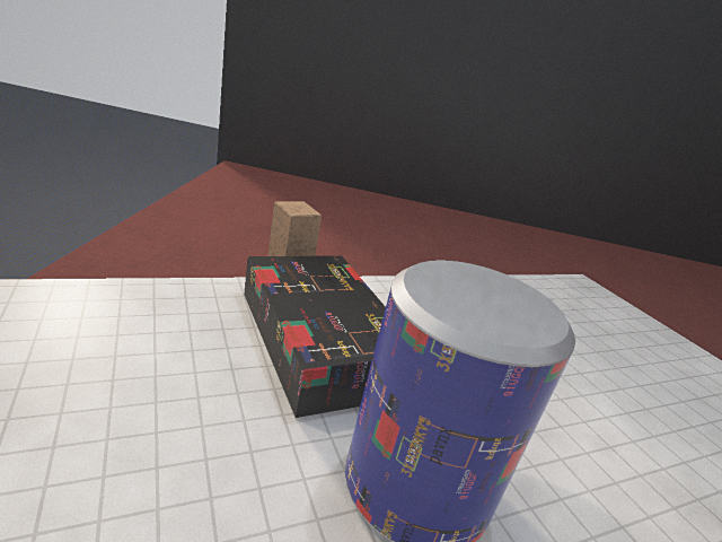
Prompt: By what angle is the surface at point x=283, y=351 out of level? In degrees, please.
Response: 90

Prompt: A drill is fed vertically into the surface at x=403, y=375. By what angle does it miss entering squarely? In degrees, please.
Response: 90

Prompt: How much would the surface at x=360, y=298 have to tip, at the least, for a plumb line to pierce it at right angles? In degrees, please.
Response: 0

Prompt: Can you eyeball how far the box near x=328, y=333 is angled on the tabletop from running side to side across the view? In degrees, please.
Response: 65

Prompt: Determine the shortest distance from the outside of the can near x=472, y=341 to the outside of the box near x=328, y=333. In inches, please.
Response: 0.8

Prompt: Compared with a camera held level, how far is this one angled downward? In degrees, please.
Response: 25

